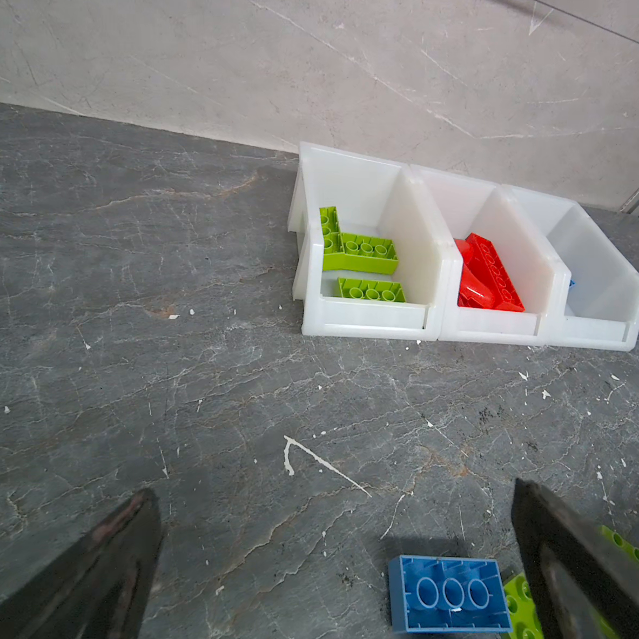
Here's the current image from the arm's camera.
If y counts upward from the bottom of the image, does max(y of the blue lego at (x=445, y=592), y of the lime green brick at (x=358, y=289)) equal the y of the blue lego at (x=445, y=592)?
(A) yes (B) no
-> (B)
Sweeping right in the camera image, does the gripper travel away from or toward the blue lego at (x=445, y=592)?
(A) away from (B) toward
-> (B)
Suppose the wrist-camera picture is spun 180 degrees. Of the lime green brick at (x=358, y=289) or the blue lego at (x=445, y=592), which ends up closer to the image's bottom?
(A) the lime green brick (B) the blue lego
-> (A)
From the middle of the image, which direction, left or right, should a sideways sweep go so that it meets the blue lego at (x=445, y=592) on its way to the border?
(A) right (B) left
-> (A)
